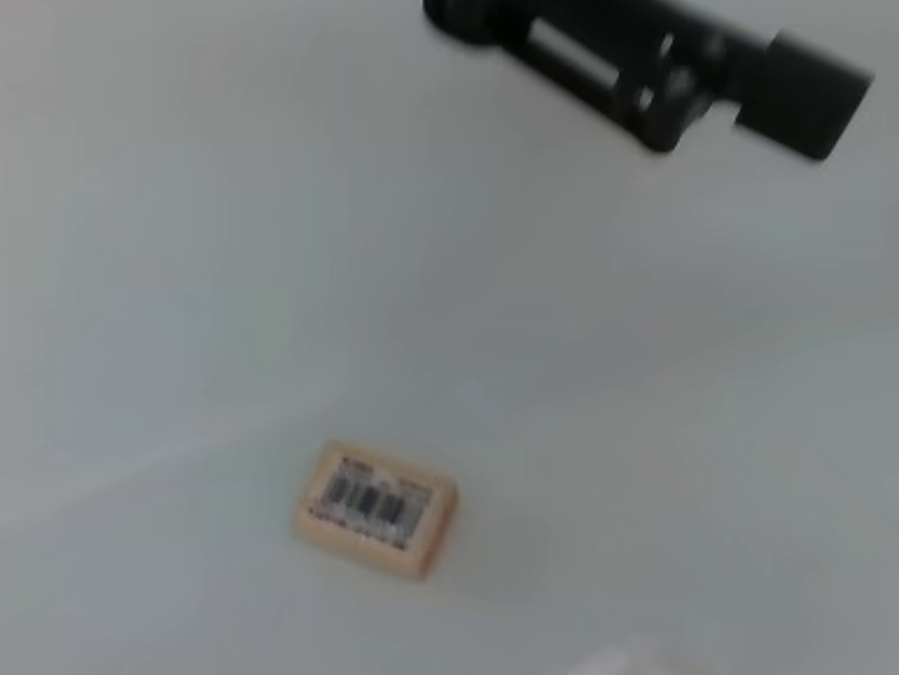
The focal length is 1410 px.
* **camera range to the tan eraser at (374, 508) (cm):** 31.1
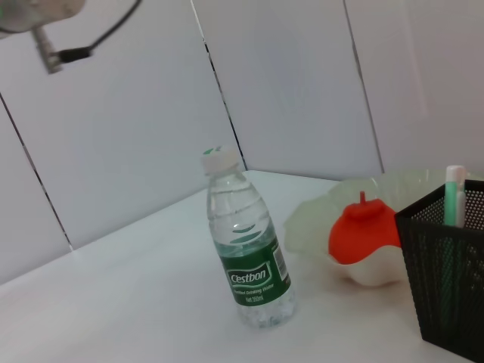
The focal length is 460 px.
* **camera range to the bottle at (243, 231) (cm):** 42.2
